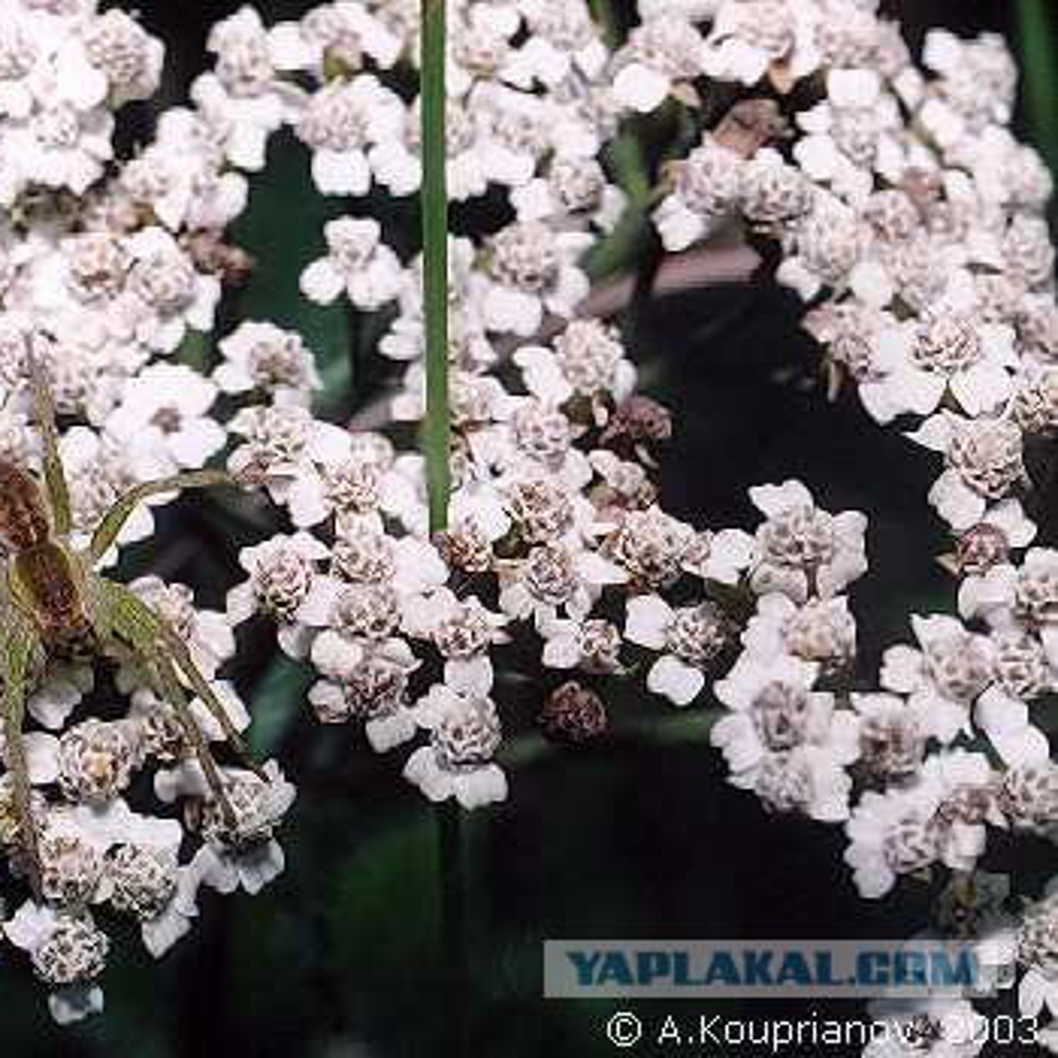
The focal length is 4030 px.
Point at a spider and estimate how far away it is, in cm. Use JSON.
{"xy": [52, 606], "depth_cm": 19.3}
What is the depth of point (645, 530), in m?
0.201
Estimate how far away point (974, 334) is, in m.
0.207
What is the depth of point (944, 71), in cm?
22.4
